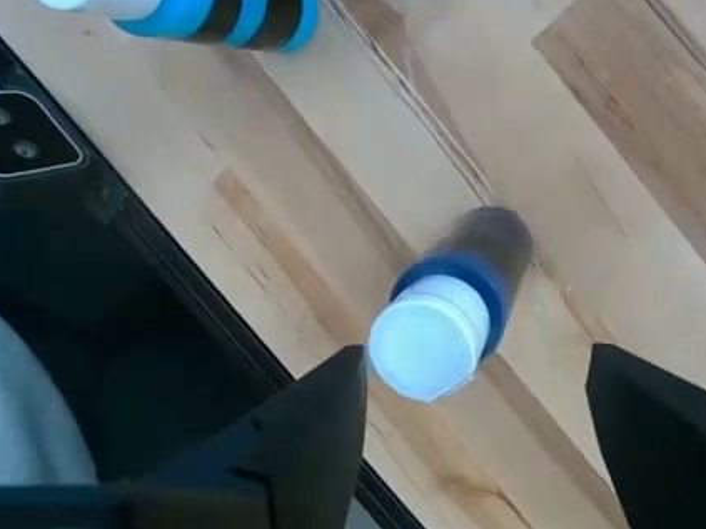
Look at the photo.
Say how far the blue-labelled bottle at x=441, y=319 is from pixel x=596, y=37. 12cm
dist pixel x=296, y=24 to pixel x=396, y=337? 14cm
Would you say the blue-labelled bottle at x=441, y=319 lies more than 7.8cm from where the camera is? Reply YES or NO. YES
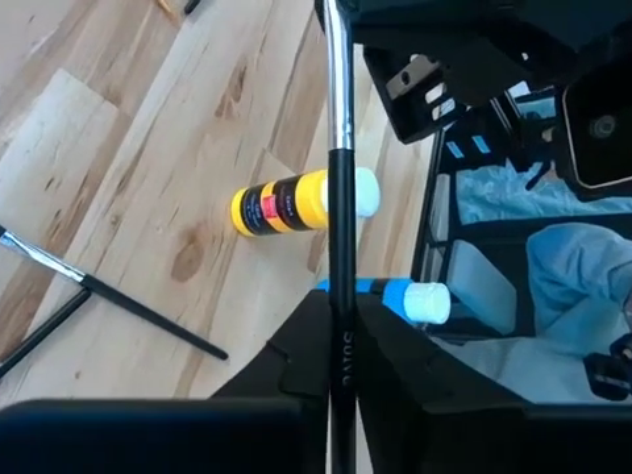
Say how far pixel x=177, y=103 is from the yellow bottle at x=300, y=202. 10cm
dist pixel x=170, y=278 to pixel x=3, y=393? 10cm
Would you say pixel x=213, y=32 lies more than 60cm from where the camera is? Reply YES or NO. NO
